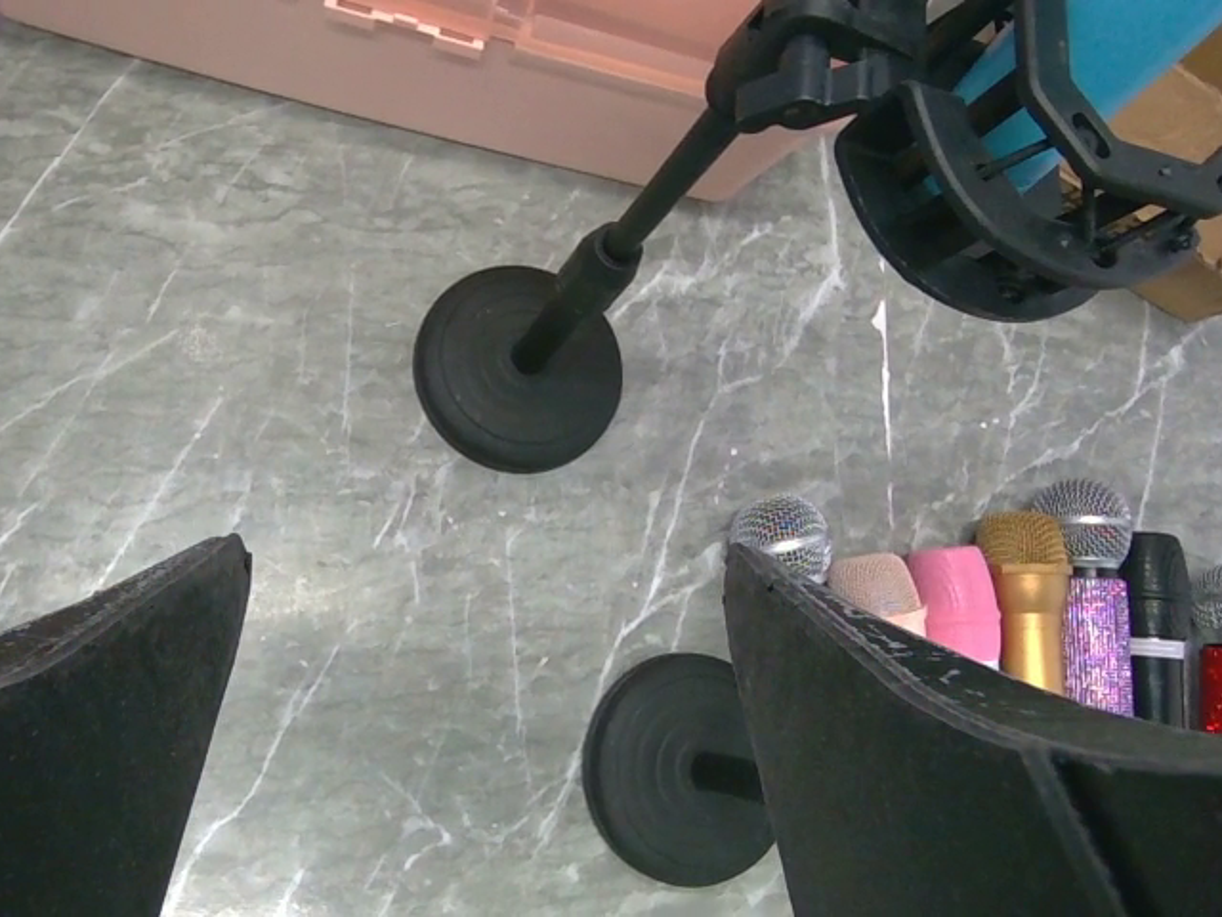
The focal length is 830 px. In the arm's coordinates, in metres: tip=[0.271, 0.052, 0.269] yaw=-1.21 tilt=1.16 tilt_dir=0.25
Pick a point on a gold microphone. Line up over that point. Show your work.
Gold microphone: at (1016, 535)
Spot straight below the gripper: (376, 633)
Gap right in the image ≈ 0.338 m
Gap up in the image ≈ 0.056 m
Image right, in the arm's axes = (cos(yaw), sin(yaw)) = (cos(-1.21), sin(-1.21)) = (0.353, -0.936)
Image up, in the arm's axes = (-sin(yaw), cos(yaw)) = (0.936, 0.353)
Move = gap right × image right + gap up × image up = 0.338 × (0.353, -0.936) + 0.056 × (0.936, 0.353) = (0.172, -0.297) m
New position = tip + move = (0.271, 0.052) + (0.172, -0.297) = (0.443, -0.245) m
Distance to move = √(0.172² + (-0.297)²) = 0.343 m
Lined up already (within 0.02 m)? 0.343 ≥ 0.02, so no
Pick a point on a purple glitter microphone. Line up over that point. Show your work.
Purple glitter microphone: at (1089, 511)
Spot straight below the gripper: (376, 633)
Gap right in the image ≈ 0.387 m
Gap up in the image ≈ 0.072 m
Image right, in the arm's axes = (cos(yaw), sin(yaw)) = (cos(-1.21), sin(-1.21)) = (0.353, -0.936)
Image up, in the arm's axes = (-sin(yaw), cos(yaw)) = (0.936, 0.353)
Move = gap right × image right + gap up × image up = 0.387 × (0.353, -0.936) + 0.072 × (0.936, 0.353) = (0.204, -0.337) m
New position = tip + move = (0.271, 0.052) + (0.204, -0.337) = (0.475, -0.285) m
Distance to move = √(0.204² + (-0.337)²) = 0.394 m
Lined up already (within 0.02 m)? 0.394 ≥ 0.02, so no
